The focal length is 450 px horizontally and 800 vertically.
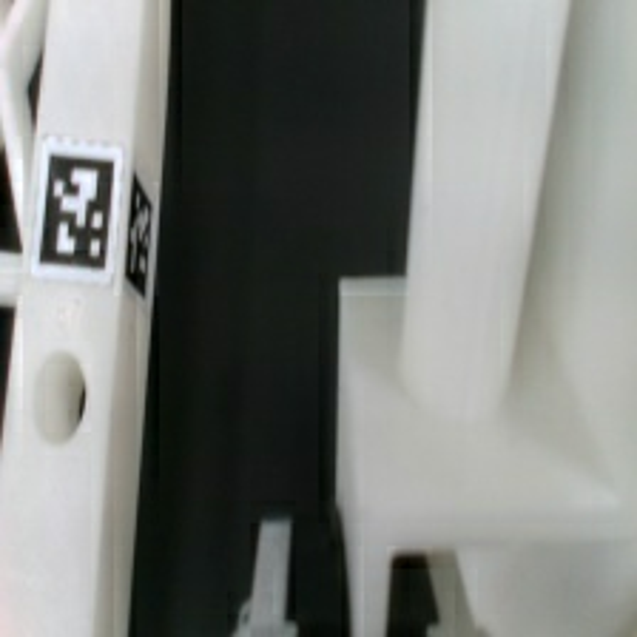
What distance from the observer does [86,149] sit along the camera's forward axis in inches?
5.60

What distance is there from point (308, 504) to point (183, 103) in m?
0.100

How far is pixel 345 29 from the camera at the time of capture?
185mm

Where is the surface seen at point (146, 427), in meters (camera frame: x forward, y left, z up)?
(0.160, 0.063, -0.023)

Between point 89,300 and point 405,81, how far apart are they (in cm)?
12.5

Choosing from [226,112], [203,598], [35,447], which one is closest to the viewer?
[35,447]

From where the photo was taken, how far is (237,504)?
15.8cm

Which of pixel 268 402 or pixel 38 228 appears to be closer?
pixel 38 228

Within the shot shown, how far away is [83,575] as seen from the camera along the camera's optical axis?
12.7 cm

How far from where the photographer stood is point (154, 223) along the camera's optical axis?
164 mm

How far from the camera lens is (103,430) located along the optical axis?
132 mm

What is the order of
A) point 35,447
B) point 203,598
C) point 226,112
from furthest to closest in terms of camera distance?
point 226,112, point 203,598, point 35,447

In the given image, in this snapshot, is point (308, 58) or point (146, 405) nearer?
point (146, 405)

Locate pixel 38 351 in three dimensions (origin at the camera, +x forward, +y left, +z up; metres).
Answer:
(0.133, 0.084, -0.006)

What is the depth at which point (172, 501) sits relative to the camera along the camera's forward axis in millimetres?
157

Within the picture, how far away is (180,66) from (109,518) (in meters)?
0.101

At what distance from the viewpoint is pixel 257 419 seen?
0.163 m

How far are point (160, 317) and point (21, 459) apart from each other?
0.166 feet

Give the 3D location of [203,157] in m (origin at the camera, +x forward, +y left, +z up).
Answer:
(0.175, 0.047, 0.034)

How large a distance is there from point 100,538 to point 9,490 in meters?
0.027

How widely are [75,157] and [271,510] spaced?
0.299ft

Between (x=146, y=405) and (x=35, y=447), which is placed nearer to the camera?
(x=35, y=447)

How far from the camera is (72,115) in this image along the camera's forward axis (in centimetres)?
14.3
